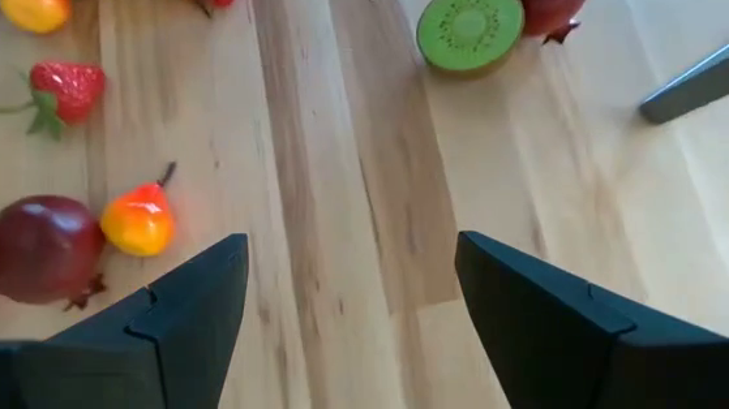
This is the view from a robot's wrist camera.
[INFO] L/R of the red strawberry at (67, 84) w.r.t. gripper: Left
[INFO] TCP advance needed to reach the red strawberry at (67, 84): 10.9 cm
[INFO] gripper line to the orange fruit at (34, 4), vertical (wrist cam): Up 6.2 cm
[INFO] sideways alignment to the orange fruit at (34, 4): Left 15.7 cm
